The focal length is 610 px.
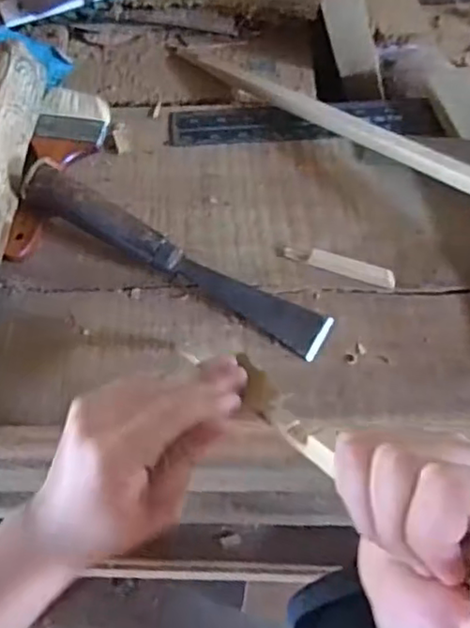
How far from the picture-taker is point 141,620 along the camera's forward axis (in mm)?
929

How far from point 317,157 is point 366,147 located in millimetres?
41

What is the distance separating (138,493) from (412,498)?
0.147 m

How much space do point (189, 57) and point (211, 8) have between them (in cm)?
5.0

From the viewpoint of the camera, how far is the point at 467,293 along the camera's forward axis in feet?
1.556

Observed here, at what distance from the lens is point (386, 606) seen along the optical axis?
263 millimetres

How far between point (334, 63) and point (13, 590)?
513 mm

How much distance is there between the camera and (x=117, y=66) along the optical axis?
587 mm

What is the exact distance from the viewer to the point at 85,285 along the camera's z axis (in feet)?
1.514

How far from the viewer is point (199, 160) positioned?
0.524 metres

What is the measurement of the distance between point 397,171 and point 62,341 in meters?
0.312

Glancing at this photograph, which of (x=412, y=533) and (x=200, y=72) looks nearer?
(x=412, y=533)

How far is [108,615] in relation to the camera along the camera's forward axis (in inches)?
36.70

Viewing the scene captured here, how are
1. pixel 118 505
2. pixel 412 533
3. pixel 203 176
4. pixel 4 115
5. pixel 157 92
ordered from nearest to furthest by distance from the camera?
1. pixel 412 533
2. pixel 118 505
3. pixel 4 115
4. pixel 203 176
5. pixel 157 92

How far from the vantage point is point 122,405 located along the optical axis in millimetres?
329

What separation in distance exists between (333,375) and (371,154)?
8.25 inches

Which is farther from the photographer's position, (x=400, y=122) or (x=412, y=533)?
(x=400, y=122)

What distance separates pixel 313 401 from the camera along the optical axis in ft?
1.409

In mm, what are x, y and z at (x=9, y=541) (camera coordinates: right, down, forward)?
(-124, 121, 332)

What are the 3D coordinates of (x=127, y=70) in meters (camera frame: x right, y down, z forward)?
(-0.110, -0.248, 0.586)

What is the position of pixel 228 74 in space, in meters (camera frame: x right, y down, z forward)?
(-0.008, -0.234, 0.572)

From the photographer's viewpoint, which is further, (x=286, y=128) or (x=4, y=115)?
(x=286, y=128)

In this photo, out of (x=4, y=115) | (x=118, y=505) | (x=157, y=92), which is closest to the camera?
(x=118, y=505)
